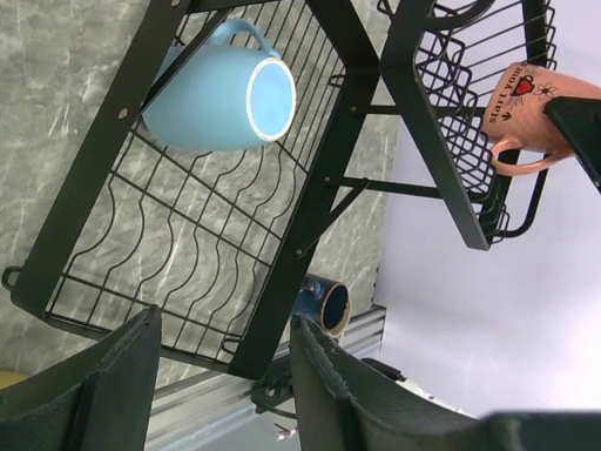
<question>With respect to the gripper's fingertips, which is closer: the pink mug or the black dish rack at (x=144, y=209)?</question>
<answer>The black dish rack.</answer>
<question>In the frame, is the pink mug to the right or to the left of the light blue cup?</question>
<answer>Right.</answer>
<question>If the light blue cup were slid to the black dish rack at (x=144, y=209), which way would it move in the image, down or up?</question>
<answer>Down.</answer>
